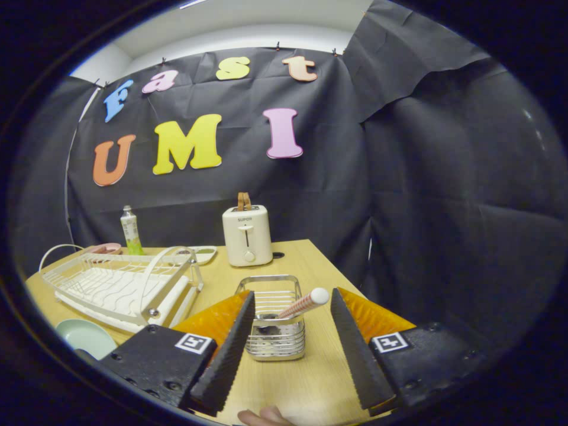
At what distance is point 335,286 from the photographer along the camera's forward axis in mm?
351

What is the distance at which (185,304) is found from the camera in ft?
0.87

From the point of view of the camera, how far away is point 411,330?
5.8 cm

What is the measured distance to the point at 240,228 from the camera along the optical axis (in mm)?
463

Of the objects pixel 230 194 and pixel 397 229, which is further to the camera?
pixel 230 194

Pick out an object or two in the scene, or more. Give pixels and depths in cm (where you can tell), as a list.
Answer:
- wooden bench (313, 378)
- small dish (201, 254): 57.0 cm

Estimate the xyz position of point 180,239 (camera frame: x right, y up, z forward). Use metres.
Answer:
(-0.460, -0.130, 0.751)

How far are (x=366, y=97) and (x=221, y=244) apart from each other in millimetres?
1071

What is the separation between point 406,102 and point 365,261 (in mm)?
863

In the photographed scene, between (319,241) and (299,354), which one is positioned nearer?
(299,354)

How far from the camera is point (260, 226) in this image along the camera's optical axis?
1.562ft

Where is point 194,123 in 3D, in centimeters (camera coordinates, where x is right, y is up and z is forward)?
(-43.5, 49.1, 74.7)

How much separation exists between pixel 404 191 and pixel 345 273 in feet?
1.82

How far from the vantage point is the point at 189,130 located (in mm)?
743

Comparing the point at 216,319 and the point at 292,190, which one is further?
the point at 292,190

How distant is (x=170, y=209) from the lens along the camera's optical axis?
739 millimetres

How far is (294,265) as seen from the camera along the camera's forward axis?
1.597ft

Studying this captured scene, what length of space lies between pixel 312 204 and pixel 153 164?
79.2cm
